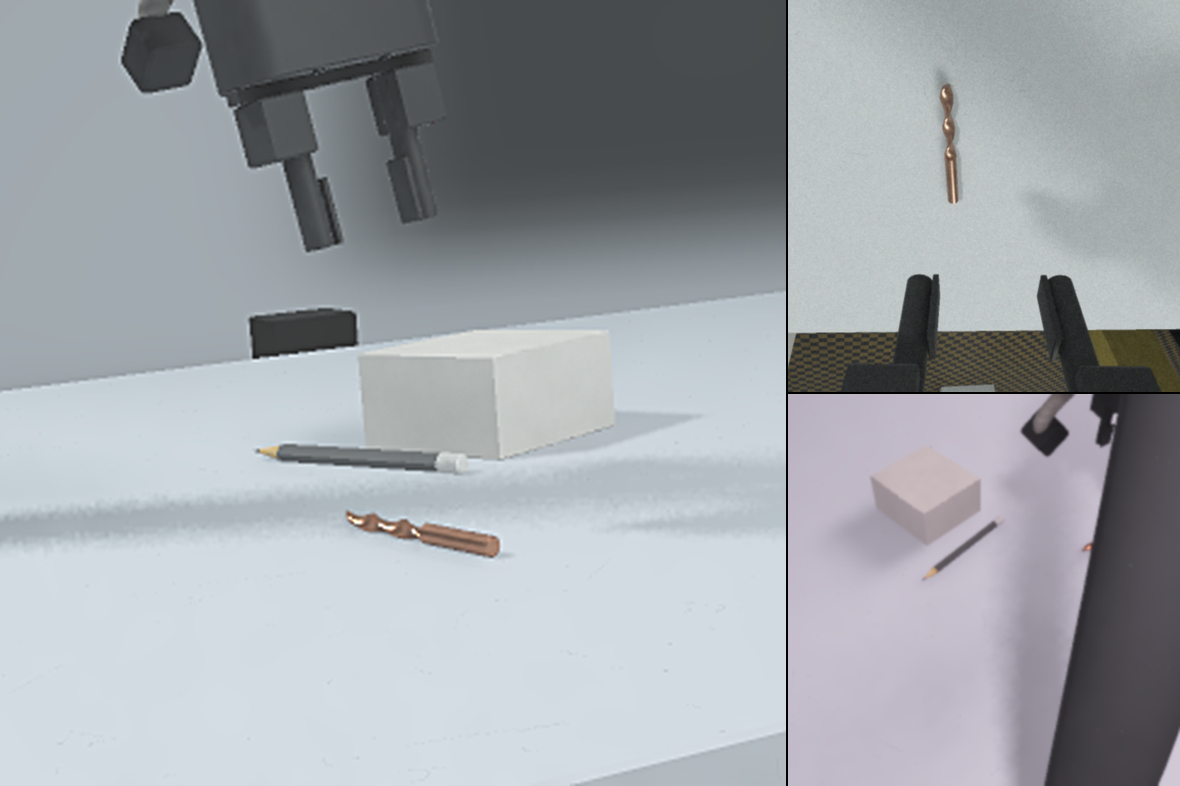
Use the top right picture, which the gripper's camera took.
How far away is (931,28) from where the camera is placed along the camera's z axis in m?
0.192

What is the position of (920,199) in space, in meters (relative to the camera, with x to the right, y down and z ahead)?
(-0.052, 0.003, 0.274)

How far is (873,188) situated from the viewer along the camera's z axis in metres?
0.259

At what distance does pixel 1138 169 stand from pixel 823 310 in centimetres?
33.7

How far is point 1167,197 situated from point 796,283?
358 millimetres

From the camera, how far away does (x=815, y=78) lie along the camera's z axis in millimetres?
197

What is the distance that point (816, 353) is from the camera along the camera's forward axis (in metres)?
1.671

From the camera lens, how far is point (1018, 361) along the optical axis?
213.0cm

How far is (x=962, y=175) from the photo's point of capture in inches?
10.46

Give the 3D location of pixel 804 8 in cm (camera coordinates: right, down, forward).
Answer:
(-9.5, -9.9, 17.3)

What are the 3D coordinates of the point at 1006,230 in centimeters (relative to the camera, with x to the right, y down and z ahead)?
(2.0, 3.1, 31.7)

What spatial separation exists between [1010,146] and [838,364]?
1.967 metres

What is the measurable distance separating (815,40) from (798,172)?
0.095 m

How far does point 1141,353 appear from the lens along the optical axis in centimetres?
178.7

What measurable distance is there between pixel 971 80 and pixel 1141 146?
151mm

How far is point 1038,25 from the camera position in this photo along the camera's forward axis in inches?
8.00

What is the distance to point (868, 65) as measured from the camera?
198 millimetres
